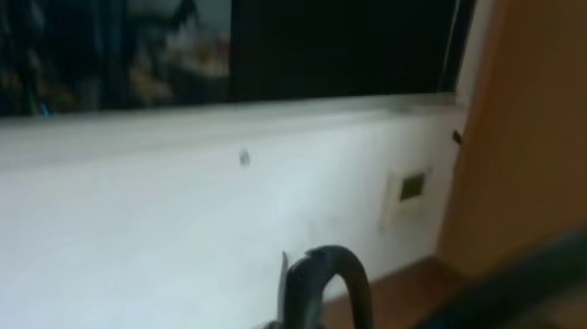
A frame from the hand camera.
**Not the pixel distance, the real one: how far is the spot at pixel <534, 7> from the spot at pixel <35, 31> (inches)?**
32.9 inches.

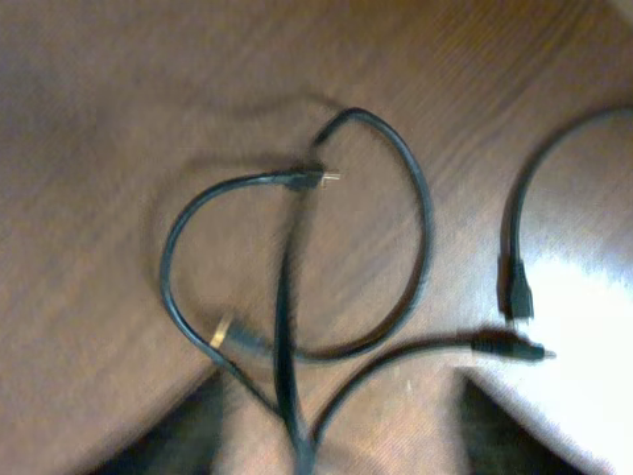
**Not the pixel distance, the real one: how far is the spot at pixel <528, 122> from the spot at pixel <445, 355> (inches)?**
6.2 inches.

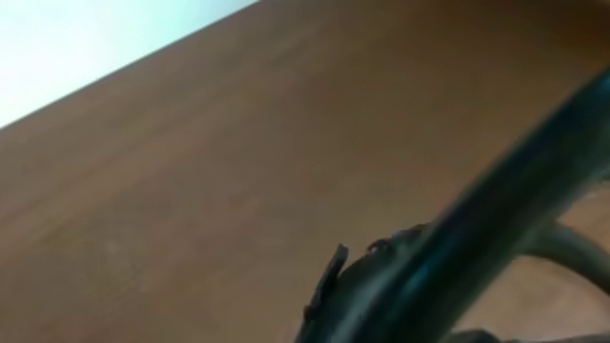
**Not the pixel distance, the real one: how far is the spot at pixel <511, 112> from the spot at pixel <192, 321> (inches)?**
16.3 inches.

